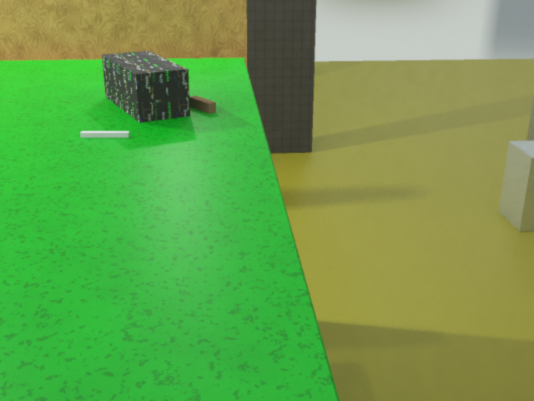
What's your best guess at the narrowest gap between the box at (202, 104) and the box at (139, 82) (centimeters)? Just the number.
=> 2.1
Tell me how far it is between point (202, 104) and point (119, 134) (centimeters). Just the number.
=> 18.3
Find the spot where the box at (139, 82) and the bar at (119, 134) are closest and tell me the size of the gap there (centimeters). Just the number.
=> 6.9
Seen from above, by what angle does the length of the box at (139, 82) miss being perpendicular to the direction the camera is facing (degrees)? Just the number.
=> 62
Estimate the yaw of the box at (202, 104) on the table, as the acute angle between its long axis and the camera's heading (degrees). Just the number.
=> 39
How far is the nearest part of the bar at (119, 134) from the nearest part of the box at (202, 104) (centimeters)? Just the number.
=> 16.4
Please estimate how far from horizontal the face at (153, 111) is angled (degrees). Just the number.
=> 90
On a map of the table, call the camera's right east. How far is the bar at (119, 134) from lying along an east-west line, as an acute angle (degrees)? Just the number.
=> 0
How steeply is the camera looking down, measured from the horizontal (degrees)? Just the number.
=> 22
